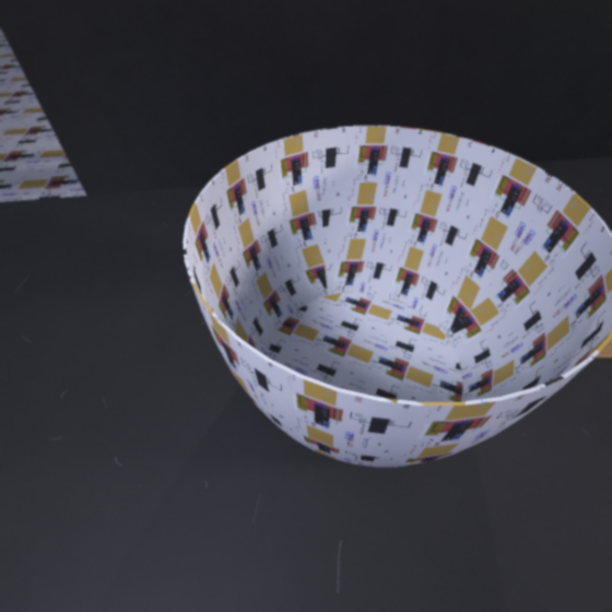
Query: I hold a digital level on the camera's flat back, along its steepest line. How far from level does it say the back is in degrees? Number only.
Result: 41
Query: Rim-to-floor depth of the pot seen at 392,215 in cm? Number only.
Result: 14.9
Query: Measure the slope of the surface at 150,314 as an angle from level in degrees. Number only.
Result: 0
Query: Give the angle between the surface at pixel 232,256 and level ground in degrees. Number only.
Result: 83
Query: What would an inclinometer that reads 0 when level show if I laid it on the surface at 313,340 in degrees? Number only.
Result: 0
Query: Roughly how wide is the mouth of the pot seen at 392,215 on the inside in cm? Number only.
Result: 22.2
